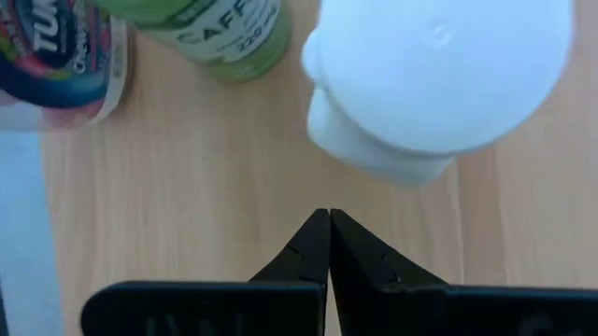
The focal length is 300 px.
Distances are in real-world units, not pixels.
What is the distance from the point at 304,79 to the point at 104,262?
0.456 ft

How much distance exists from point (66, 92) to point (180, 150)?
5.1cm

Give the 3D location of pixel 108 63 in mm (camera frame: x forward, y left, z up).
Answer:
(126, 81, 45)

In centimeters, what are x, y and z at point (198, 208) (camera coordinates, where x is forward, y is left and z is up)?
(14.9, 5.1, -1.9)

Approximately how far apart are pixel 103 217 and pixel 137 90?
6.8 cm

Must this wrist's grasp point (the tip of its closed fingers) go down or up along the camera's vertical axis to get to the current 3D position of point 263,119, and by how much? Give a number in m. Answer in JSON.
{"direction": "up", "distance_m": 0.043}

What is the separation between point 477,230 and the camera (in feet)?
0.572

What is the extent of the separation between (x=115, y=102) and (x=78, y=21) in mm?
34

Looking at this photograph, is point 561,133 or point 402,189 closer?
point 402,189

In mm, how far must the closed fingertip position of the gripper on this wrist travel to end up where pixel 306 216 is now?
35

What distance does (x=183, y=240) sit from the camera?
0.496 feet

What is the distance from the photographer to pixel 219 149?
5.76 inches

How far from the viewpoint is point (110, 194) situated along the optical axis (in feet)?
0.505

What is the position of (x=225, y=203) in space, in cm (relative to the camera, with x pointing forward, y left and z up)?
(14.8, 3.7, -1.6)

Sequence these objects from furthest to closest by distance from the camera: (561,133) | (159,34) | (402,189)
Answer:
1. (561,133)
2. (402,189)
3. (159,34)

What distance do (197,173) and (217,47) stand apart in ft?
0.230

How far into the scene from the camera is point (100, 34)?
0.394 feet

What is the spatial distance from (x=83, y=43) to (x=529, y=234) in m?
0.235

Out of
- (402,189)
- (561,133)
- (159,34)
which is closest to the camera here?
(159,34)

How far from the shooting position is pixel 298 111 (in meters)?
0.141

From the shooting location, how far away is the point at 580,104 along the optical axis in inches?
6.45

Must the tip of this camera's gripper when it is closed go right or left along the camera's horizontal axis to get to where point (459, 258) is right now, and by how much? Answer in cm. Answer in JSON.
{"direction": "right", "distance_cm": 6.1}

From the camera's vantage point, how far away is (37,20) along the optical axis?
95mm

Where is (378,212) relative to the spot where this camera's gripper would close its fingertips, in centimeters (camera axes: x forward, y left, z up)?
(3.0, -2.6, 0.0)

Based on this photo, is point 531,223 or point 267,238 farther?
point 531,223

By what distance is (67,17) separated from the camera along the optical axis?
10.5 centimetres
